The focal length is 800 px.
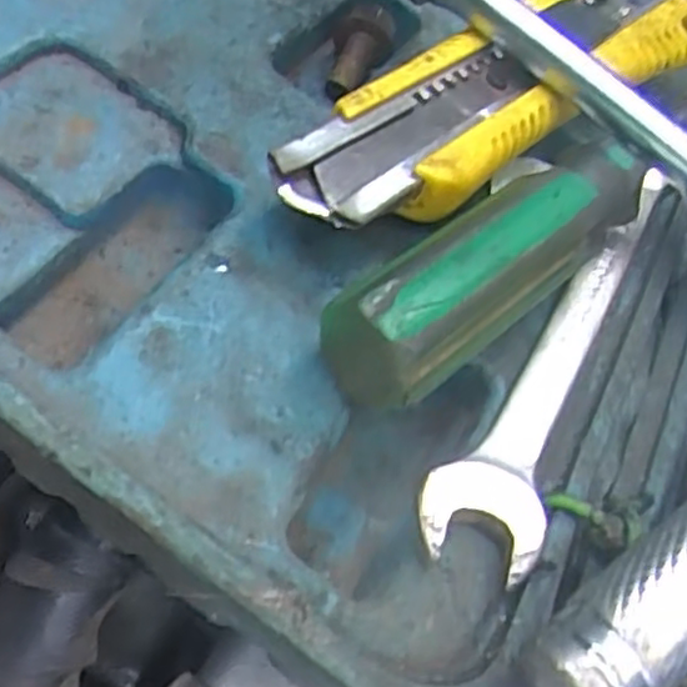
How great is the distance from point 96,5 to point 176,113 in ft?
0.10

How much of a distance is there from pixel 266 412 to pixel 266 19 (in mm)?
99

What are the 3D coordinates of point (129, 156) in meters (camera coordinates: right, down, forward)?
(-0.040, -0.035, 0.149)

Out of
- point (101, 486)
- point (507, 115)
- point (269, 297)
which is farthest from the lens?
point (507, 115)

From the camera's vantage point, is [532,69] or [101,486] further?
[532,69]

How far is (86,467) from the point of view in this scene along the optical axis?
11.0 cm

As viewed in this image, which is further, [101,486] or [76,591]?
[76,591]

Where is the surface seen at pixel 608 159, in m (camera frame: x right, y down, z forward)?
(0.055, -0.038, 0.166)

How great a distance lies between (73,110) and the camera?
15.0cm

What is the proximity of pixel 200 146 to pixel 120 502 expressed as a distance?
0.07 metres

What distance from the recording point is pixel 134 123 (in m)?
0.15

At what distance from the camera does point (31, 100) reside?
0.15m

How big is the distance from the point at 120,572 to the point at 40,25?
109 mm

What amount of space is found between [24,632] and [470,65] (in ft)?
0.49

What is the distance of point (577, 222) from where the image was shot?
152 millimetres

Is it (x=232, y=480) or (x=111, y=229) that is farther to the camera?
(x=111, y=229)

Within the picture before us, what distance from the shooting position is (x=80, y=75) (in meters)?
0.15

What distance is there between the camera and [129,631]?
0.20 meters

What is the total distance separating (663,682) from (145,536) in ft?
0.23

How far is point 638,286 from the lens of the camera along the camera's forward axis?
0.17 metres

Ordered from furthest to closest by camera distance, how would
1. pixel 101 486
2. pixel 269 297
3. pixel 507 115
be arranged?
pixel 507 115
pixel 269 297
pixel 101 486

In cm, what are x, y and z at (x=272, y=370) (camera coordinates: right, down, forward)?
(-1.2, 0.4, 13.5)

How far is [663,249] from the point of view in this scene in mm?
184
